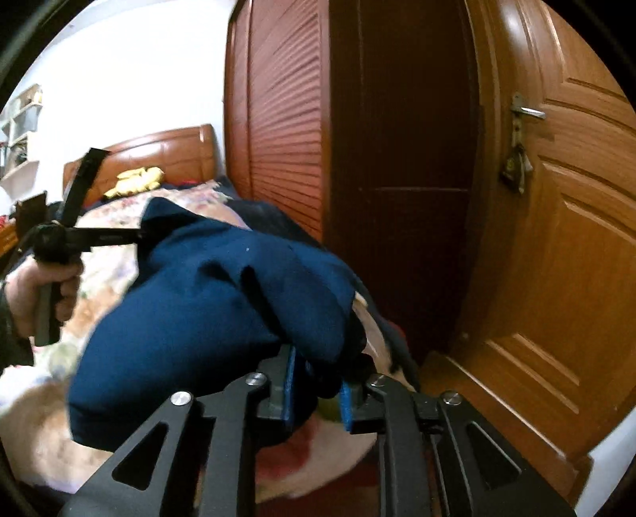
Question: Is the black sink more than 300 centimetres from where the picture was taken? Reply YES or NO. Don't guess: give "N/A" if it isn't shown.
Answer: N/A

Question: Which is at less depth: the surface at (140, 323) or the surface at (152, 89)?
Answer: The surface at (140, 323).

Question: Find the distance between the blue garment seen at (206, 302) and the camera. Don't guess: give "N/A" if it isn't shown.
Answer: 9.5 centimetres.

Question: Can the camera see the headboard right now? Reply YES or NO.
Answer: YES.

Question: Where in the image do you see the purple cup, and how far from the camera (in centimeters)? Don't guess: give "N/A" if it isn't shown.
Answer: N/A

